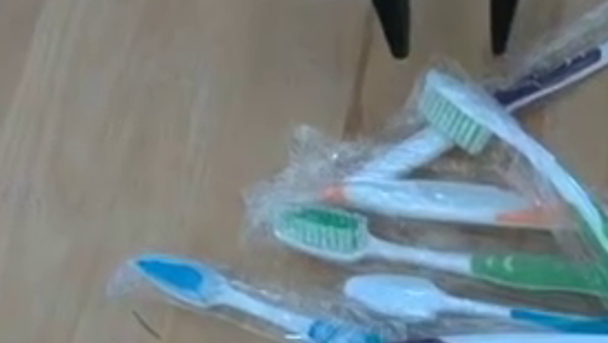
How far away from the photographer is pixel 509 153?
22.2cm

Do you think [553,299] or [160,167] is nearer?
[553,299]

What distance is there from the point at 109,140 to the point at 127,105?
0.051 ft

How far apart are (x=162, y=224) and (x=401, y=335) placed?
102 mm

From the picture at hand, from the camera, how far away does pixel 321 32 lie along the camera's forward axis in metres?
0.284

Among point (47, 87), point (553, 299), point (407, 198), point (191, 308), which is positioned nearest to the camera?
point (553, 299)

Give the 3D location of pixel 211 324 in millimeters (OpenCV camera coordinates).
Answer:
(-31, 52, 248)

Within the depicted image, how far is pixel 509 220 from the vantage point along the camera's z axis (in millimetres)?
218

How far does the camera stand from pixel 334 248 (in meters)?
0.230

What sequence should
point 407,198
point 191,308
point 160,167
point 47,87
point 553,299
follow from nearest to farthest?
point 553,299 < point 407,198 < point 191,308 < point 160,167 < point 47,87

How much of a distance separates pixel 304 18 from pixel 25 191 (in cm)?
12.4

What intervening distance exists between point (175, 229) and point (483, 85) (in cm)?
12.1

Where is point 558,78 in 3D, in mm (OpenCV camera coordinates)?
(88, -33, 243)

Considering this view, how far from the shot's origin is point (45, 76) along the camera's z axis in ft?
1.026

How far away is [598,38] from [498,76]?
0.122 ft

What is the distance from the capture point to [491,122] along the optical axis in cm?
22.5

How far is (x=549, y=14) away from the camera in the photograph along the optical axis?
0.850 feet

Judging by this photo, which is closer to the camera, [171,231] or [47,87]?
[171,231]

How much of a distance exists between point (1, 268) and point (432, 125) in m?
0.166

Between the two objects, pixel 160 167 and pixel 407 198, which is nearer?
pixel 407 198

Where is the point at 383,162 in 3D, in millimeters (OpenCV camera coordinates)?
(28, -3, 246)

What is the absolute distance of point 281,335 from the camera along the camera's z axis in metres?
0.232

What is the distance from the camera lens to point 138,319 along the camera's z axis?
257 mm
